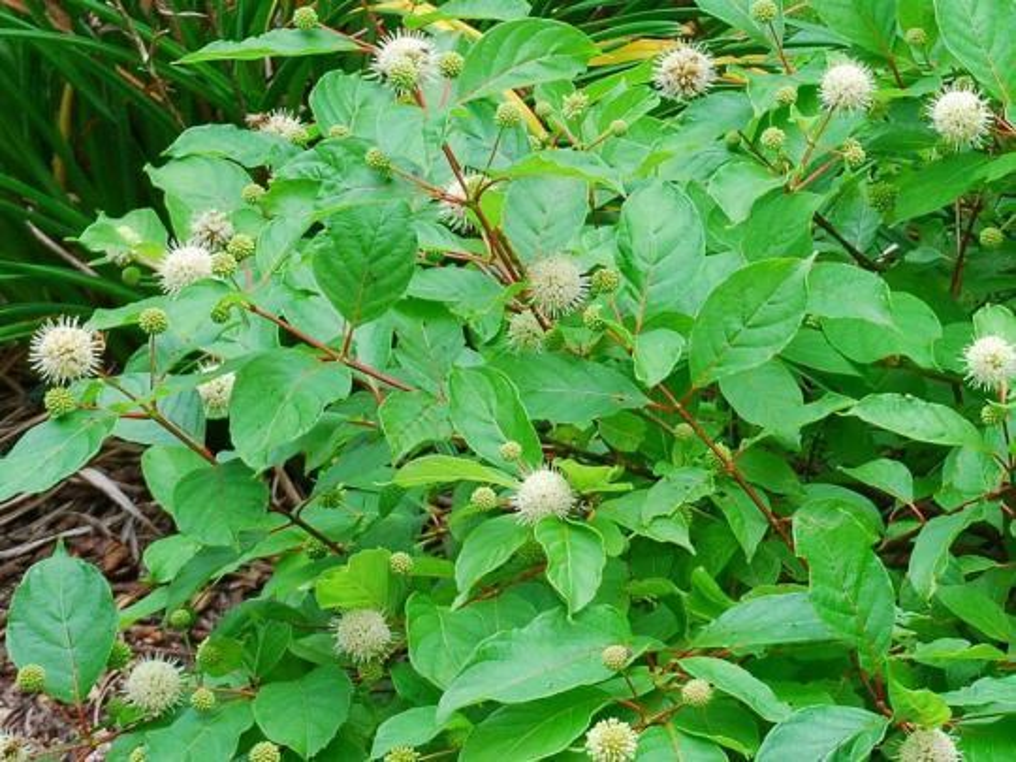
1. In the actual world, the spiky flower ball @ (64,350) is how far from the green leaf @ (539,659)? Answer in a sentence.
A straight line from the spiky flower ball @ (64,350) to the green leaf @ (539,659) would be 30.1 centimetres long.
2. width of the spiky flower ball @ (64,350)? Answer in a sentence.
A gripper closing on the spiky flower ball @ (64,350) needs an opening of about 3.5 centimetres.
3. depth of the spiky flower ball @ (64,350)
Answer in a sentence.
The camera sees the spiky flower ball @ (64,350) at a depth of 121.0 centimetres.
4. Let me know the depth of the green leaf @ (539,659). Answer in a sentence.
The camera sees the green leaf @ (539,659) at a depth of 107.7 centimetres.
5. So how long's the green leaf @ (539,659)? Answer in a sentence.
The physical length of the green leaf @ (539,659) comes to roughly 8.8 centimetres.
